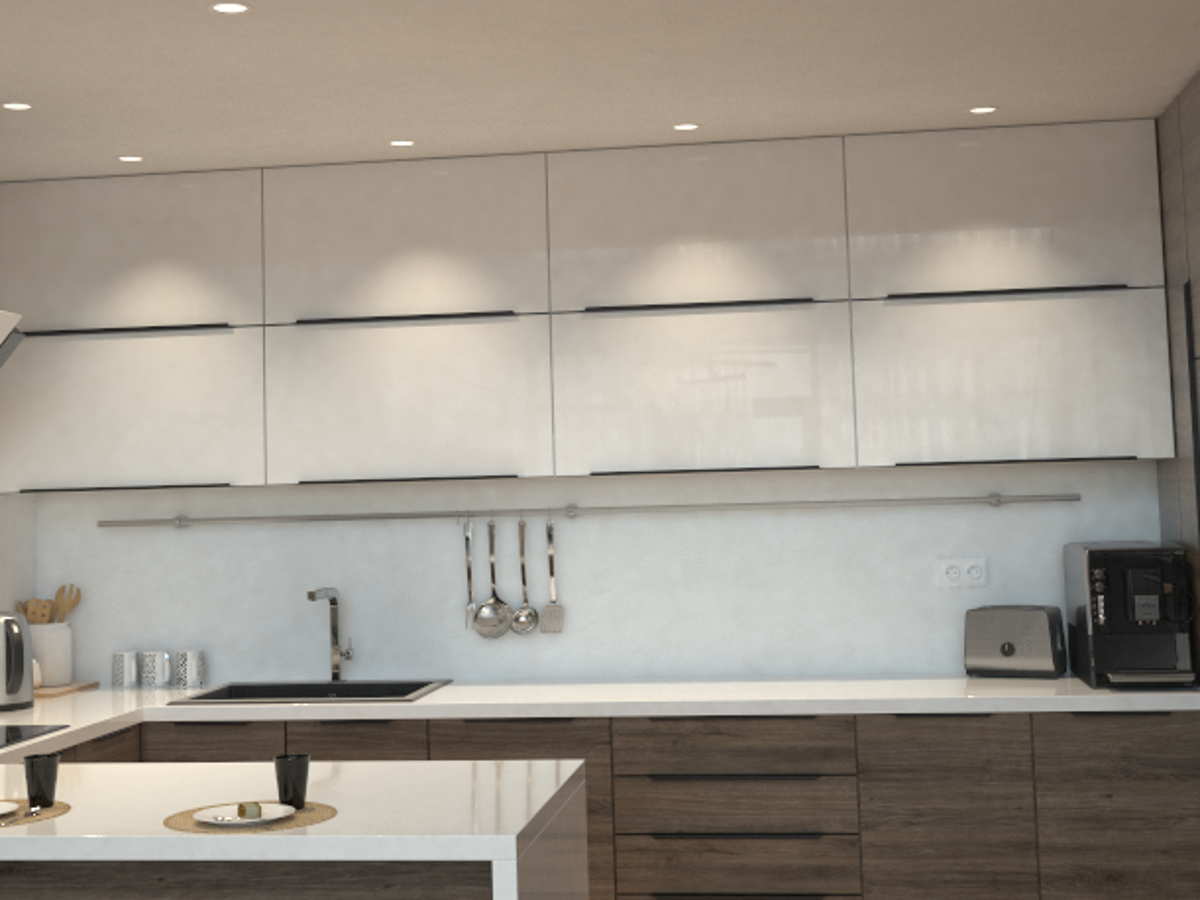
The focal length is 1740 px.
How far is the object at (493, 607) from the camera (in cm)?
527.9
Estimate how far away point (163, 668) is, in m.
5.322
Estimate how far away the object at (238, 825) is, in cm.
309.5
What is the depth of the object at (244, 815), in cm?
305.3
